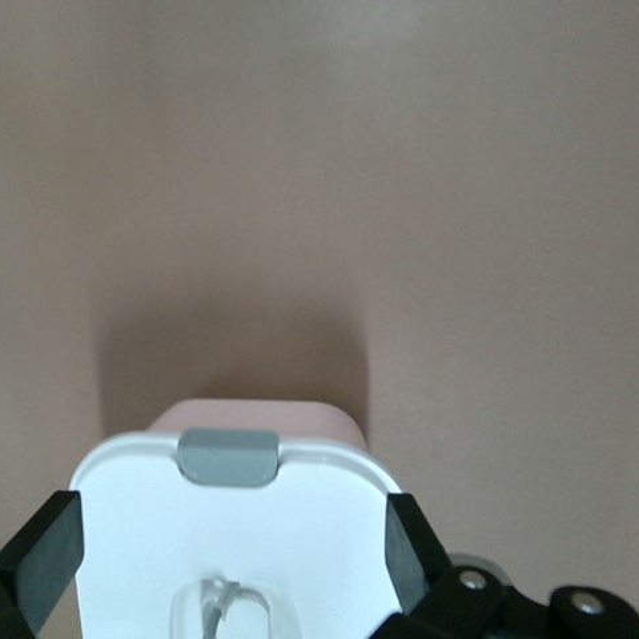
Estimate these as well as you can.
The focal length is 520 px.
In the end effector's own frame, reaching the lid at (264,549) takes a move of zero inches to the right, four inches down and seven inches forward.
